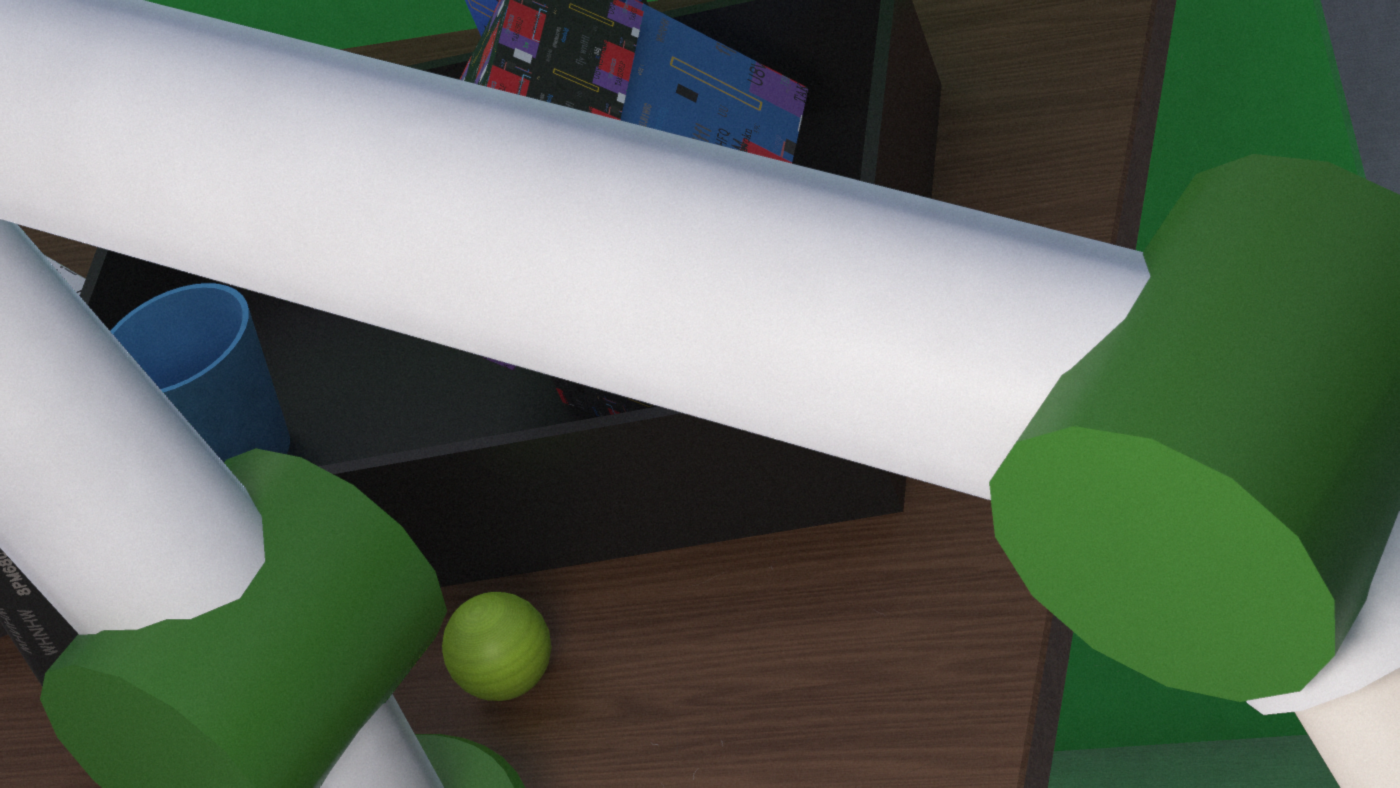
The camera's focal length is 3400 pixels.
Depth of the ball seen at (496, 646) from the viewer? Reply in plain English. 140 cm.
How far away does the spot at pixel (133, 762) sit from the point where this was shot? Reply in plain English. 124 cm, roughly.
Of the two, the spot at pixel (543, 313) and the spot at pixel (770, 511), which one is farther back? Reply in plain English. The spot at pixel (770, 511), by depth.
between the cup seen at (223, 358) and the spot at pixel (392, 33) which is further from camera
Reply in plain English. Looks like the spot at pixel (392, 33).
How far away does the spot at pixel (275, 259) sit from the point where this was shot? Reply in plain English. The depth is 103 cm.
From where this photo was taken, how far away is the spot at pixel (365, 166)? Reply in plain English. Depth: 101 cm.
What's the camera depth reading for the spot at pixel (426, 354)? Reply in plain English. Close to 163 cm.
